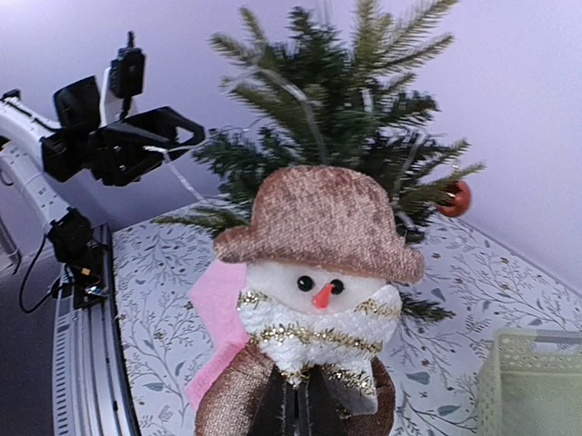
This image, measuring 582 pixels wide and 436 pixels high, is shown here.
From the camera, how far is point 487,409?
25.0cm

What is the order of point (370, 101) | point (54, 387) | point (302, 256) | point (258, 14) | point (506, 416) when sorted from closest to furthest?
point (302, 256)
point (370, 101)
point (506, 416)
point (54, 387)
point (258, 14)

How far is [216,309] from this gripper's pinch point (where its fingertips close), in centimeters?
4.3

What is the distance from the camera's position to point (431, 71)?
58.4cm

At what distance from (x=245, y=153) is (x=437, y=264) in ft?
1.367

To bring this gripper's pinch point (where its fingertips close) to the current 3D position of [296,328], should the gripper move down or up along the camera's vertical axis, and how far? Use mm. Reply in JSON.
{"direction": "up", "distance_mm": 22}

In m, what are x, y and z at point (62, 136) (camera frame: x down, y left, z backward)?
(-0.107, 0.307, -0.325)

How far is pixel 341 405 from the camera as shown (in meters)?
0.082

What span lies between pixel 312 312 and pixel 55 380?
20.70 inches

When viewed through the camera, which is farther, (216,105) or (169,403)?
(216,105)

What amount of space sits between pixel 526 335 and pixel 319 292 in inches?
14.13

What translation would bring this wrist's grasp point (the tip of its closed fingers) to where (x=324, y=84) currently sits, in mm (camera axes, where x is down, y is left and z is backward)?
(-153, -23, -129)

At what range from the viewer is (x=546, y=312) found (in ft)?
1.256

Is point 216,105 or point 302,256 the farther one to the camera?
point 216,105

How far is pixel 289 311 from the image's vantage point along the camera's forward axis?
0.277ft

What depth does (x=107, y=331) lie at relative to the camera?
1.458ft

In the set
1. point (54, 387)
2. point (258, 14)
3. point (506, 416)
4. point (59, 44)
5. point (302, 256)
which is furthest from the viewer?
point (258, 14)

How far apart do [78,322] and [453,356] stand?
2.054 ft

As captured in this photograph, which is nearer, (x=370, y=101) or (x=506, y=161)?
(x=370, y=101)

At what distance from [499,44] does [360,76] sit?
1.426ft

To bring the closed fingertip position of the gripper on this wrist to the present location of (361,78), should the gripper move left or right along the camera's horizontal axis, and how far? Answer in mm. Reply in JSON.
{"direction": "right", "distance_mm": 52}

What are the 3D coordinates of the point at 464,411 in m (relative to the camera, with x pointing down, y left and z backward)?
(0.241, -0.213, -0.292)

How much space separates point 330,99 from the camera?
0.227m

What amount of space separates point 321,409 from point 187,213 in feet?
2.458

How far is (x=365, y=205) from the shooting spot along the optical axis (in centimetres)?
9.2

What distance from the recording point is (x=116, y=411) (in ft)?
1.061

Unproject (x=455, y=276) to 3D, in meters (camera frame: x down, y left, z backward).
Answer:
(0.106, -0.287, -0.490)
